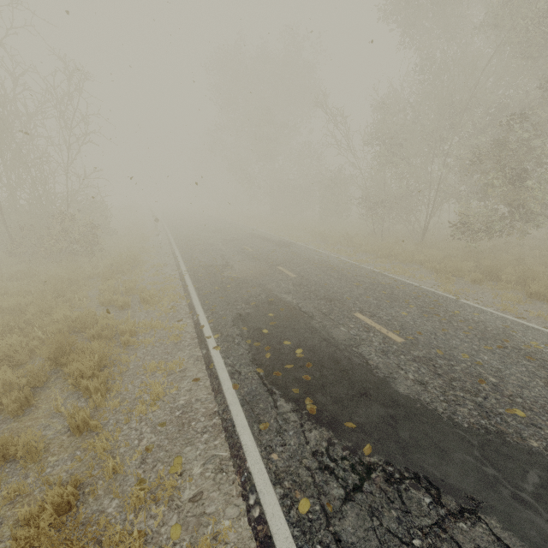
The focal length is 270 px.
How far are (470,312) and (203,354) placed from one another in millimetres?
6867

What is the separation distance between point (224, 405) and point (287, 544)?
1997mm

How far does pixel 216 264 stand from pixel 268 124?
19443 millimetres

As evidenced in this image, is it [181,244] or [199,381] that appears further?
[181,244]

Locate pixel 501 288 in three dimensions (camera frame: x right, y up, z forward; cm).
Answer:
(771, -51, 930)

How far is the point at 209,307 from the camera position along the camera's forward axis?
7785mm

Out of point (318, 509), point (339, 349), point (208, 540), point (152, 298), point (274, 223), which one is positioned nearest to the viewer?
point (208, 540)

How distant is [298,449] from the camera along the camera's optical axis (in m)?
3.46

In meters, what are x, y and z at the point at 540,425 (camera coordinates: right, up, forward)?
(3.56, -2.02, 3.66)

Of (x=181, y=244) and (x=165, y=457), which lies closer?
(x=165, y=457)

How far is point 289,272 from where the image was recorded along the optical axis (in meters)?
10.6

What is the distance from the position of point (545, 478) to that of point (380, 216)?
1722cm

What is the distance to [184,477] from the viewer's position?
333 cm

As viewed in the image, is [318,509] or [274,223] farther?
[274,223]

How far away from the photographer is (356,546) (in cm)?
251

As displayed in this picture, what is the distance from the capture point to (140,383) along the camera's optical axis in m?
5.01

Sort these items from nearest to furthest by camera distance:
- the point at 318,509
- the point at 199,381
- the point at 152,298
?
the point at 318,509 → the point at 199,381 → the point at 152,298

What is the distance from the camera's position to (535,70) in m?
13.3

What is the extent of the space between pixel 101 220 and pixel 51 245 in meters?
6.99

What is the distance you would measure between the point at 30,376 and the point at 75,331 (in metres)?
2.36

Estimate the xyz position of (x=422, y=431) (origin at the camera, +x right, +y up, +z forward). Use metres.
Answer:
(1.95, -2.08, 3.61)

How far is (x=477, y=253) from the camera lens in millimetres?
13234

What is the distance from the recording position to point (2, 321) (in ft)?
22.8
